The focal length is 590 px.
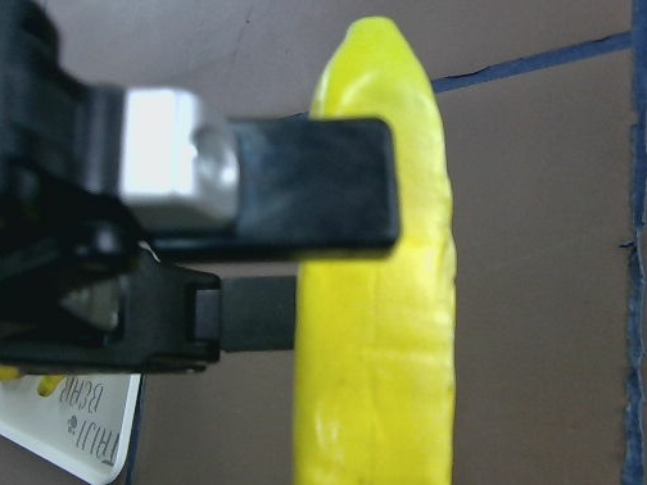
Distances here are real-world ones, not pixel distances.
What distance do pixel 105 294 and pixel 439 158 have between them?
8.7 centimetres

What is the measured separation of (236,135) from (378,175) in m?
0.026

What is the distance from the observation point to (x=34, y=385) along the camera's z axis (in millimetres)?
658

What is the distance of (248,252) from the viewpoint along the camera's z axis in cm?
10.2

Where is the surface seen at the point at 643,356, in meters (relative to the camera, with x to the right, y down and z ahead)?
(0.151, 0.054, 0.284)

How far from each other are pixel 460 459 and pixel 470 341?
0.215 feet

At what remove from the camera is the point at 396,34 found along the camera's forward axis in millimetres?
136

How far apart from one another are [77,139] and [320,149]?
0.040 m

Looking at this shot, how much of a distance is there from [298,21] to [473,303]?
28.9 centimetres

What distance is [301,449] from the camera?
11.5 centimetres

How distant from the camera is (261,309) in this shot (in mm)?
178

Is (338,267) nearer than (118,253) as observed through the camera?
No

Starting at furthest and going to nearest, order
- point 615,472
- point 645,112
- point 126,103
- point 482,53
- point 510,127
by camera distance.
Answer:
1. point 482,53
2. point 510,127
3. point 645,112
4. point 615,472
5. point 126,103

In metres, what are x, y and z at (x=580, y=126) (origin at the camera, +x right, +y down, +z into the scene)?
(0.139, -0.063, 0.327)

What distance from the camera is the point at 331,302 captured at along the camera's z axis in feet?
0.384

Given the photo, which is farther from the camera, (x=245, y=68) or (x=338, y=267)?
(x=245, y=68)

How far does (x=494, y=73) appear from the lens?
368 mm

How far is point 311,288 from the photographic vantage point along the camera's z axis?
0.389 ft

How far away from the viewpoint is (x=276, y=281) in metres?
0.179

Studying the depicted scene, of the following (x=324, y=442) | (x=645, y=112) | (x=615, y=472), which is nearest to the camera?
(x=324, y=442)

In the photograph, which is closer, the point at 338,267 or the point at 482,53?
the point at 338,267

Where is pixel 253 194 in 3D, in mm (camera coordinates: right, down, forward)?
(-12, -8, 102)
